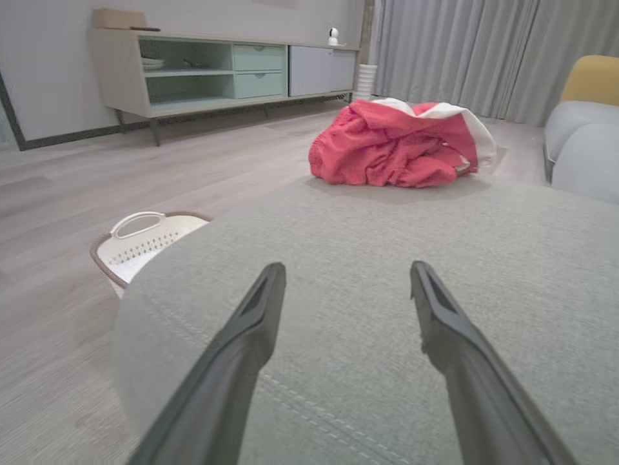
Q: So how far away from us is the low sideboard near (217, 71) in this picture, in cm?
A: approx. 188.1 cm
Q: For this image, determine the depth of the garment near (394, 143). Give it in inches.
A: approx. 15.5 in
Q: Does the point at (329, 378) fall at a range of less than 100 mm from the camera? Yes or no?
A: no
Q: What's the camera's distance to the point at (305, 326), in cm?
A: approx. 21.7 cm
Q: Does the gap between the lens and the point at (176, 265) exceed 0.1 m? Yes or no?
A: yes
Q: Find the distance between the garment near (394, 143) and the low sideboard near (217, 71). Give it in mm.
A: approx. 1800 mm
